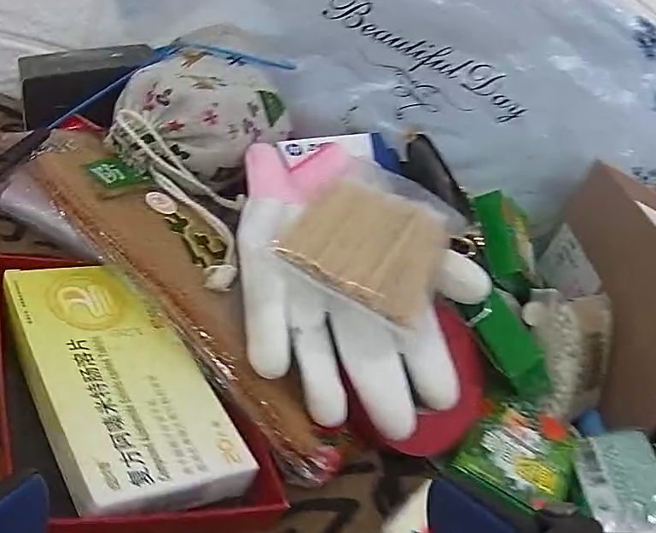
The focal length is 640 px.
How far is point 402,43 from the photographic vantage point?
17.70 inches

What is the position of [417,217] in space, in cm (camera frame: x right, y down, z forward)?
(4.4, -2.4, 30.9)

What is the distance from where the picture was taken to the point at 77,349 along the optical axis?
0.748ft

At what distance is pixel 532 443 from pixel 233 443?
155 millimetres

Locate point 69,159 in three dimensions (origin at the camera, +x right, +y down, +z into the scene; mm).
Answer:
(-124, -54, 288)

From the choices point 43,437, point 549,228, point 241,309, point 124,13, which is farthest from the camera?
point 549,228

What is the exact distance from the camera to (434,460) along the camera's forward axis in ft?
0.96

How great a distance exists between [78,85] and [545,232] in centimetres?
38.2

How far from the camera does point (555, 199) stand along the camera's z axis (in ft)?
1.68

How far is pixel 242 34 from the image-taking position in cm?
39.4

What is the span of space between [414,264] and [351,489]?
0.343 ft

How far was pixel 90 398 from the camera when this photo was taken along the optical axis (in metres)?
0.21

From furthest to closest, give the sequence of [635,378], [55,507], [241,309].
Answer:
1. [635,378]
2. [241,309]
3. [55,507]

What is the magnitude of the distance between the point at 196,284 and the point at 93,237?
1.94 inches

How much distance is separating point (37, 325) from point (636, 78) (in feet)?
1.54

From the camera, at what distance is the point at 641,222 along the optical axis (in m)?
0.39

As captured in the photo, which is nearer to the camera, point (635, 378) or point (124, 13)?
point (635, 378)

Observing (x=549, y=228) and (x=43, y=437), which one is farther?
(x=549, y=228)

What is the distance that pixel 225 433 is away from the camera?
228mm

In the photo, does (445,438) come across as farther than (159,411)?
Yes

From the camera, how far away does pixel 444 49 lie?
0.45m

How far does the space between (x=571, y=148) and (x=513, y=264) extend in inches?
6.32

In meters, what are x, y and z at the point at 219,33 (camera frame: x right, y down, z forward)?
(-0.065, -0.150, 0.384)
